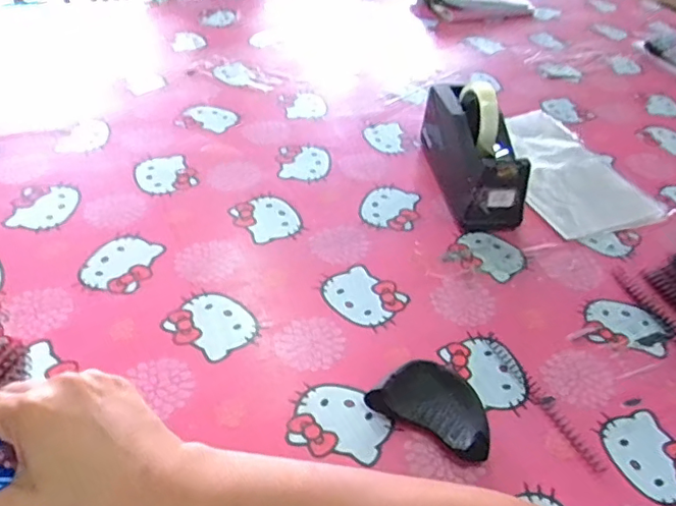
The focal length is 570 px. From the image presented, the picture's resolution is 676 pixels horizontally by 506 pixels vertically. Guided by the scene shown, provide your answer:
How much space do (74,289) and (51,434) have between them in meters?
0.334

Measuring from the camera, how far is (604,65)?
3.544ft

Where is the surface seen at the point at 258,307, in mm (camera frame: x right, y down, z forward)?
(-80, 55, 569)

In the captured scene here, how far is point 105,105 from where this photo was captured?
0.824 meters

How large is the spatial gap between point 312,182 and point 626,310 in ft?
1.278

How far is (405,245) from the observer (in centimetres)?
65.2

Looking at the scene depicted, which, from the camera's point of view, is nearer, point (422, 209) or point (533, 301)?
point (533, 301)

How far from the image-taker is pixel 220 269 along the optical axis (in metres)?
0.604

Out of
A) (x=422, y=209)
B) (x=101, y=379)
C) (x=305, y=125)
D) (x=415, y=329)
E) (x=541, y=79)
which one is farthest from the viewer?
(x=541, y=79)

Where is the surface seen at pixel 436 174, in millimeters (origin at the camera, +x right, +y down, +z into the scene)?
(129, -103, 743)

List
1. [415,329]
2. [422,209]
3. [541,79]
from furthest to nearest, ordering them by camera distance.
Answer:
1. [541,79]
2. [422,209]
3. [415,329]

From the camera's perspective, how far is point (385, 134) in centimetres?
82.3

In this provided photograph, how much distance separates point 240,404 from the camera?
0.492 metres

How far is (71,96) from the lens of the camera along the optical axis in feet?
2.734

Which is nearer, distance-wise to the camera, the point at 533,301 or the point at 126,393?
the point at 126,393

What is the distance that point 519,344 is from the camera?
22.01 inches

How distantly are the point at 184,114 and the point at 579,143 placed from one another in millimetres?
586

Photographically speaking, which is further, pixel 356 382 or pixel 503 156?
pixel 503 156

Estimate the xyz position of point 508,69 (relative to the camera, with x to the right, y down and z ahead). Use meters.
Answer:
(0.301, -0.324, 1.002)

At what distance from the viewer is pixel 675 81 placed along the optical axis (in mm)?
1126

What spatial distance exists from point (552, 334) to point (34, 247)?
21.70 inches

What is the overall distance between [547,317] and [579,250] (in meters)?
0.116

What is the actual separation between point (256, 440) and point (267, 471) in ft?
0.599
